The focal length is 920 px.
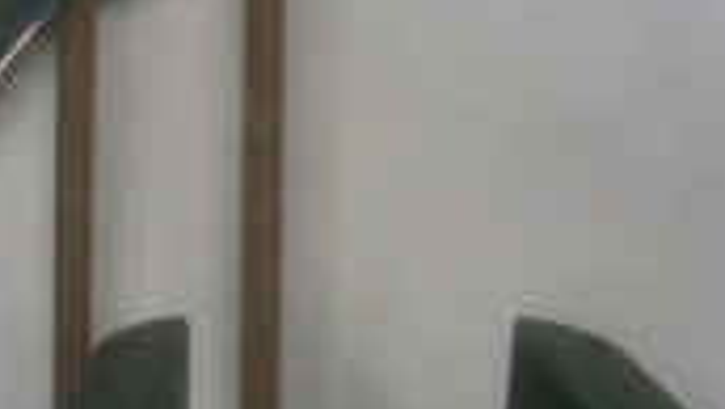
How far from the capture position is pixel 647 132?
0.158 meters

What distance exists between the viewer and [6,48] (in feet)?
0.488

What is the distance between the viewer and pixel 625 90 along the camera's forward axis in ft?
0.527

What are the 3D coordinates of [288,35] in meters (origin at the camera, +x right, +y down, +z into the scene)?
(-0.013, -0.028, 0.160)

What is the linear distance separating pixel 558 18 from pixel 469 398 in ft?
0.219

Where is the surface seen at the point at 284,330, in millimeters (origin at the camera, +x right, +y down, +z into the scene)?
(-12, 20, 143)

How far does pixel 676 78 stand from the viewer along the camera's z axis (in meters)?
0.162

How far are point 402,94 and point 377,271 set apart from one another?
0.101 feet

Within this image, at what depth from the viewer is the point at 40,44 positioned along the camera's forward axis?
156 mm

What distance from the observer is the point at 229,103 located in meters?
0.156

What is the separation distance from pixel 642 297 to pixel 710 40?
47mm

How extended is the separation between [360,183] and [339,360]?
0.030 meters

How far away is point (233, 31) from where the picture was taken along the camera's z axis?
0.160 metres

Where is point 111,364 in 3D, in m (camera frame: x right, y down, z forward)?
(-0.025, 0.016, 0.088)

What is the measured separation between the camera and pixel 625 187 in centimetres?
15.5

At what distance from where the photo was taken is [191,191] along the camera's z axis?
15.0 cm

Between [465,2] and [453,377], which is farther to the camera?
[465,2]

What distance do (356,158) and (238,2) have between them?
3.5 cm

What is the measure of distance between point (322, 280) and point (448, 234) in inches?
0.86
